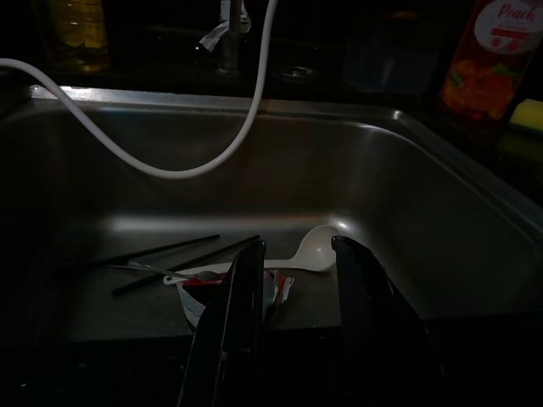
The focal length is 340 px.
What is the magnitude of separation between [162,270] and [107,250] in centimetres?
8.7

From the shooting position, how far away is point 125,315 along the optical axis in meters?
0.409

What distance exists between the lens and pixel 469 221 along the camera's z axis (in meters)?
0.366

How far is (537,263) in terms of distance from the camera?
0.302 meters

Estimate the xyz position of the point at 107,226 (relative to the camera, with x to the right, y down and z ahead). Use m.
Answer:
(-0.236, 0.041, 0.499)

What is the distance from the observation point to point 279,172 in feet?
1.708

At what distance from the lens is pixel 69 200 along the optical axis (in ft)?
1.474

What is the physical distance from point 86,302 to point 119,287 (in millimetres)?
39

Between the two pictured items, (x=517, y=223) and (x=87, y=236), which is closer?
(x=517, y=223)

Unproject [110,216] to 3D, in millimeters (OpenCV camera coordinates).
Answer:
(-231, 26, 499)

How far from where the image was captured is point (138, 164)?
43.5cm

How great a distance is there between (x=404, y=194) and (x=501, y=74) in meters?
0.188

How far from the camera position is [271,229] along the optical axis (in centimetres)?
55.2

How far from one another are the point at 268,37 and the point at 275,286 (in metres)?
0.306

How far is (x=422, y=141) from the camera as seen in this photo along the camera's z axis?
45.2 cm

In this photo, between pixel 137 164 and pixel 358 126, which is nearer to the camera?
pixel 137 164

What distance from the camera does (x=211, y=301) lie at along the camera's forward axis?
7.2 centimetres

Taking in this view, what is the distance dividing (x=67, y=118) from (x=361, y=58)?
405 mm

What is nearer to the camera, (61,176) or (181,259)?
(61,176)

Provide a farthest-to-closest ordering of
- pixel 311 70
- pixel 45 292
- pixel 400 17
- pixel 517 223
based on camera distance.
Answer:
pixel 311 70 → pixel 400 17 → pixel 45 292 → pixel 517 223

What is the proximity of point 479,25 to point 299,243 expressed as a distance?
36.9 centimetres

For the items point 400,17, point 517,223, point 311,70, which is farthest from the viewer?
point 311,70

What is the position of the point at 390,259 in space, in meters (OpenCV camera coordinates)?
(0.173, 0.087, 0.488)
